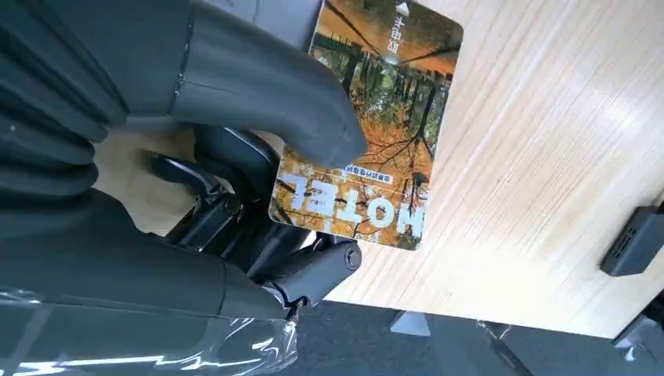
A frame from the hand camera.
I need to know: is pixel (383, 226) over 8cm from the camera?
Yes.
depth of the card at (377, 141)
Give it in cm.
12.5cm.
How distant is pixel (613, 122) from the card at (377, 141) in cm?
21.0cm.
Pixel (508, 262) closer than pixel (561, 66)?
No.
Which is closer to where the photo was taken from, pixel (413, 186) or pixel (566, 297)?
Pixel (413, 186).
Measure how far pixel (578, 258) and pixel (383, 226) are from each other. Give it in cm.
27.6cm.
